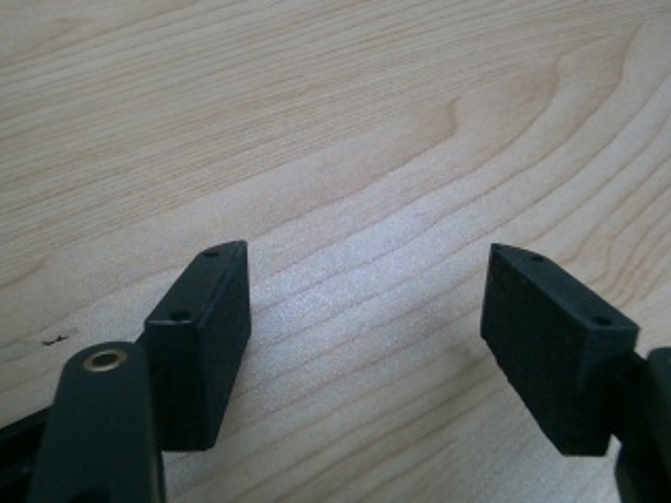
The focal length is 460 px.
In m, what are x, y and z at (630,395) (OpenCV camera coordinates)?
(0.042, 0.021, 0.066)

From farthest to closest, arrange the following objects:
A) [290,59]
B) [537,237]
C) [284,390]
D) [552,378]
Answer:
[290,59] → [537,237] → [284,390] → [552,378]

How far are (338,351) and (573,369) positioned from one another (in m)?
0.051

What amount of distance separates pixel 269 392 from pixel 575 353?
0.061 metres

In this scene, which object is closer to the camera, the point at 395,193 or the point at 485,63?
the point at 395,193

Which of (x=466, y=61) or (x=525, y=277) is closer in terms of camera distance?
(x=525, y=277)

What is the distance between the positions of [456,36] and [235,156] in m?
0.105

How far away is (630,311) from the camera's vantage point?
0.399ft

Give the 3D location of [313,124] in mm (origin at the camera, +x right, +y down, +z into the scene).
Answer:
(-7, -40, 144)

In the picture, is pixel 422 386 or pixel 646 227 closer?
pixel 422 386

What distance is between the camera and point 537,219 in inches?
5.29

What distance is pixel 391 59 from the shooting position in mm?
166

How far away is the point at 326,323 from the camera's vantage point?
0.109m

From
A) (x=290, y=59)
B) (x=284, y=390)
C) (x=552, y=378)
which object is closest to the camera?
(x=552, y=378)

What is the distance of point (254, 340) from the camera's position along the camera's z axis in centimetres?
10.5

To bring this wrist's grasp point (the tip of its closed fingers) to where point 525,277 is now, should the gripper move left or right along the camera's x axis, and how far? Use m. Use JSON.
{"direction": "right", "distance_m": 0.027}

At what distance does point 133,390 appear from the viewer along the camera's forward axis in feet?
0.190

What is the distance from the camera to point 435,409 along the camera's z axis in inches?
4.01

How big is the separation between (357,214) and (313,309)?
0.031 metres

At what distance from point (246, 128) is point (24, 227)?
6.6 centimetres

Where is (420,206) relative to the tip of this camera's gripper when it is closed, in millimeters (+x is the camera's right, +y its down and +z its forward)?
(18, -20, 18)

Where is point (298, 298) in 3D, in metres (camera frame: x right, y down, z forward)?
(-0.009, 0.012, 0.112)

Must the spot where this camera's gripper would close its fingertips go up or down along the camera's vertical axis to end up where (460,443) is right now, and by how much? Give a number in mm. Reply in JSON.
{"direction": "down", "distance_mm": 34}

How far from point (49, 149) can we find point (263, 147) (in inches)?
2.38

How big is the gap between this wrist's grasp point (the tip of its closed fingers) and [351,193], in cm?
3.0

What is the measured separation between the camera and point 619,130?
0.160m

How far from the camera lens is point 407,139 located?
0.145m
